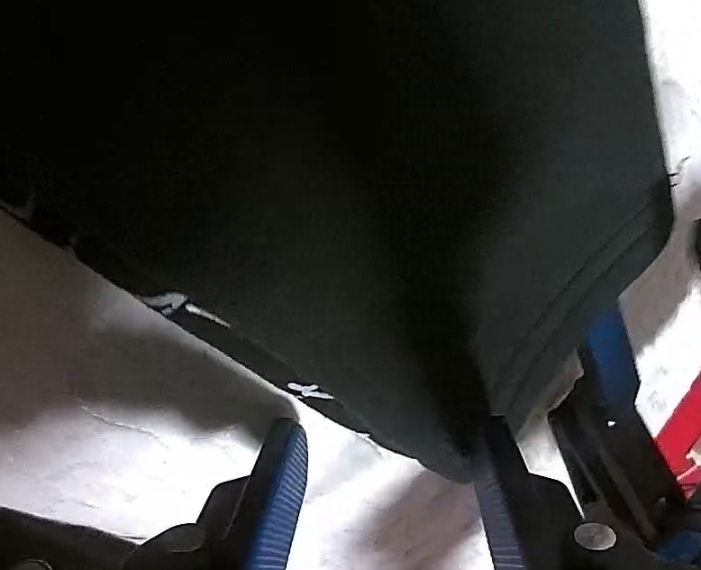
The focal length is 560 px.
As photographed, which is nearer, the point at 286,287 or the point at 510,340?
the point at 286,287

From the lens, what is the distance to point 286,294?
0.107 metres

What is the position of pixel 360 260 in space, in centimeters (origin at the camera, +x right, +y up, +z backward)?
(0.2, 0.5, -11.1)

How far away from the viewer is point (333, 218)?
10.4 centimetres

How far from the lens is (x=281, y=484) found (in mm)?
103

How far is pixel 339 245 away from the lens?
107 millimetres

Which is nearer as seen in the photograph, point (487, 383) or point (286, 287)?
point (286, 287)

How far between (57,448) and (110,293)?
3.8 cm

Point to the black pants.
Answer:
(202,34)

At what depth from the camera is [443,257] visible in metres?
0.121

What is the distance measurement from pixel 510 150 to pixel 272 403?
81 millimetres

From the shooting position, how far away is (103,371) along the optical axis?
0.335 ft

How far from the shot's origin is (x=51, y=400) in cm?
9.8

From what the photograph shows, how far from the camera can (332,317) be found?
4.49 inches

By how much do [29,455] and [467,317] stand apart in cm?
10.5

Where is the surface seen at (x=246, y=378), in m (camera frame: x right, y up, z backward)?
(-0.023, -0.021, -0.123)
